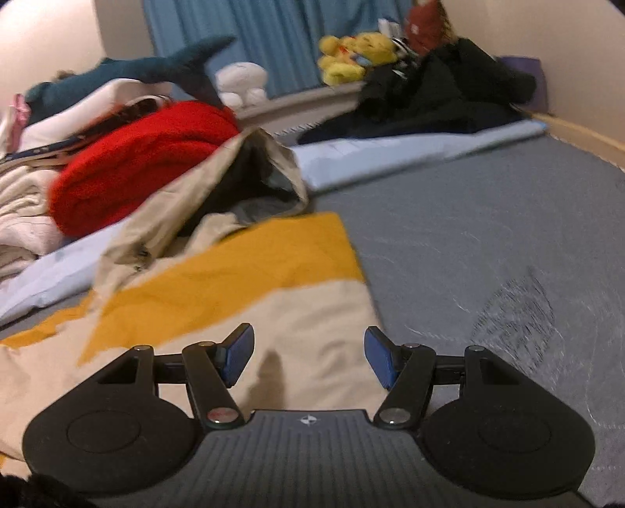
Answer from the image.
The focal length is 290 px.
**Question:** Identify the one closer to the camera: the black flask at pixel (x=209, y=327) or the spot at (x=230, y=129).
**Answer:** I'd need a view that shows the black flask, and this one doesn't.

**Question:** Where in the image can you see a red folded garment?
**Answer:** (x=144, y=156)

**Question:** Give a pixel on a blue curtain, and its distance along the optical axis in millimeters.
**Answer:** (x=273, y=35), 1301mm

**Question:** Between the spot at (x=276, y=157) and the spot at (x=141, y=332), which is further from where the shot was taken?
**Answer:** Probably the spot at (x=276, y=157).

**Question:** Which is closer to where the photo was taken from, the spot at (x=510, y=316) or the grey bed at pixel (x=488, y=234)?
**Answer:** The spot at (x=510, y=316), I think.

